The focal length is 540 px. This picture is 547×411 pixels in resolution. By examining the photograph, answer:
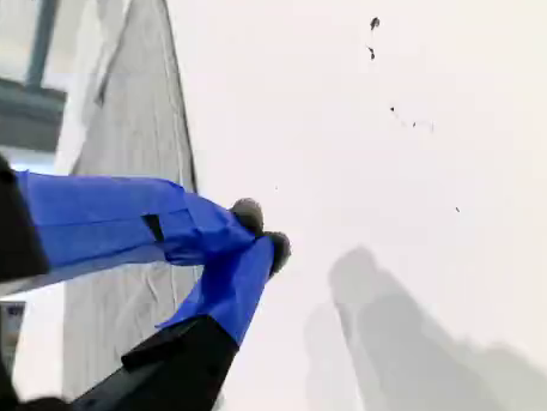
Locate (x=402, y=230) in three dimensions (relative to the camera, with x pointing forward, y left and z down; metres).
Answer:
(0.138, -0.033, 0.007)

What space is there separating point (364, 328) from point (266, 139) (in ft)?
0.30

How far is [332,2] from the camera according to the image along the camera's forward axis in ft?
0.59

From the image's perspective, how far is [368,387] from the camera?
5.65 inches

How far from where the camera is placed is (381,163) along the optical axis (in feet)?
0.49

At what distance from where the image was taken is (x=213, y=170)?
25.3 centimetres

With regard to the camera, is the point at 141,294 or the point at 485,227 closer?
the point at 485,227

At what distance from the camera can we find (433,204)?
0.426ft

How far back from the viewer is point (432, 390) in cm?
12.4

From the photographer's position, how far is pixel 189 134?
29.2 cm

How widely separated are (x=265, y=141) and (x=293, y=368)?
0.09 metres

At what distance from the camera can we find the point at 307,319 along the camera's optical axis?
6.79 inches

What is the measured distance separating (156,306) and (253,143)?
0.12 metres

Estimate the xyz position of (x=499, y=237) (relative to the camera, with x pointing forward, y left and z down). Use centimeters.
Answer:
(11.3, -4.8, 0.7)

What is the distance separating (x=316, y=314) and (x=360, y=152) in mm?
52

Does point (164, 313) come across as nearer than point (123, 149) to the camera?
Yes

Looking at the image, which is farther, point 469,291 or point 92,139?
point 92,139

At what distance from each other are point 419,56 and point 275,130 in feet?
0.25

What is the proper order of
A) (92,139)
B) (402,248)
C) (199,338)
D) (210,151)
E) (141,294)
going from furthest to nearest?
1. (92,139)
2. (141,294)
3. (210,151)
4. (402,248)
5. (199,338)

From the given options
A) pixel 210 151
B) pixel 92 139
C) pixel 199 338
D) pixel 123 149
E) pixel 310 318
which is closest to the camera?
pixel 199 338

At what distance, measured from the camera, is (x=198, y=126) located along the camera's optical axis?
28.1cm

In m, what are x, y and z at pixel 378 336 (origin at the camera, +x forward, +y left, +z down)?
(0.142, -0.028, 0.034)

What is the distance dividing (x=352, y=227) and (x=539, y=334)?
6.4cm
